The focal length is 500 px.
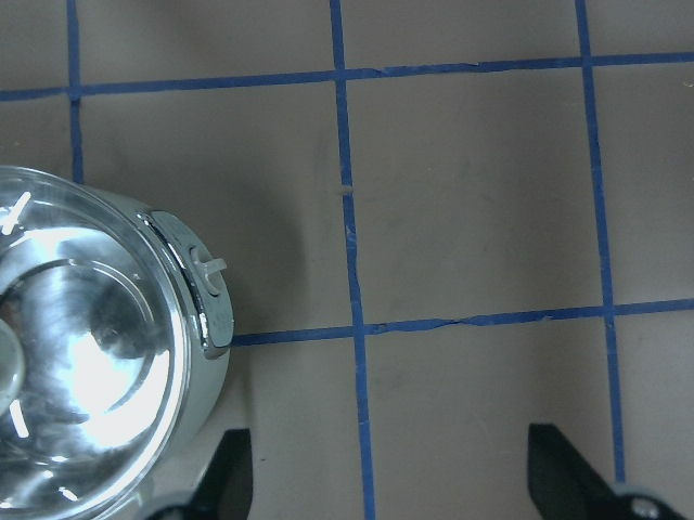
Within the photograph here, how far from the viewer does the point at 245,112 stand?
460 millimetres

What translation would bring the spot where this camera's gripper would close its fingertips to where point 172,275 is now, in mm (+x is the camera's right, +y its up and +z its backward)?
(-126, 48, -166)

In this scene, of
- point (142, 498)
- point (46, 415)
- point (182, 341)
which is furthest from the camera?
point (46, 415)

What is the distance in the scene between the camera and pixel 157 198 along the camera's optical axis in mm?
455

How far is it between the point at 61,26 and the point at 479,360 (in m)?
0.488

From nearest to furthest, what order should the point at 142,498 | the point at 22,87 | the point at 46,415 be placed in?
the point at 142,498 < the point at 46,415 < the point at 22,87

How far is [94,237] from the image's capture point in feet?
1.292

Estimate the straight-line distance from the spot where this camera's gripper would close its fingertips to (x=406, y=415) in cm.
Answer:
31.2

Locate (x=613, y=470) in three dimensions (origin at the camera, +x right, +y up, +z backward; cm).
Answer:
(24.3, -19.4, -46.3)

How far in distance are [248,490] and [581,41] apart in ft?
1.629

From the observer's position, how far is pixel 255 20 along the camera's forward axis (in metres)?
0.463

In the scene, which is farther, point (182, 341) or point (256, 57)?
point (256, 57)

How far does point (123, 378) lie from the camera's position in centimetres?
40.6

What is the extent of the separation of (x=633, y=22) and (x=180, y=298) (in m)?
0.480

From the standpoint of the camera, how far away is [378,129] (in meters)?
0.465

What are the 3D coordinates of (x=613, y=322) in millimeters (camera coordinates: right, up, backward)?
(245, -58, -467)

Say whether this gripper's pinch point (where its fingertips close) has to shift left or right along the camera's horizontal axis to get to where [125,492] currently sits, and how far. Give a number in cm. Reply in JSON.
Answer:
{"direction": "left", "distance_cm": 15.4}

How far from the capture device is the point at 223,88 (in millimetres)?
460

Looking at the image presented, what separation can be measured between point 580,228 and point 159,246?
367 mm

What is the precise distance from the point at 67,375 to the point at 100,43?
294mm

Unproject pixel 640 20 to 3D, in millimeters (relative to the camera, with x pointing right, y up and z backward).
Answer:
(277, 229, -478)

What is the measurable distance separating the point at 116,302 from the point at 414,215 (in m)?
0.266

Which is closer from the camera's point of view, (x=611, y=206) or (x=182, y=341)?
(x=182, y=341)

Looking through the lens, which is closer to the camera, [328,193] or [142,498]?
[142,498]

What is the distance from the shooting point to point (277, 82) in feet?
1.517

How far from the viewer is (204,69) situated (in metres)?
0.460

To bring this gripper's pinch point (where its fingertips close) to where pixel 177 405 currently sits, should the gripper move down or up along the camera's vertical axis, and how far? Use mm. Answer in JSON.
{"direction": "down", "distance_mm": 35}
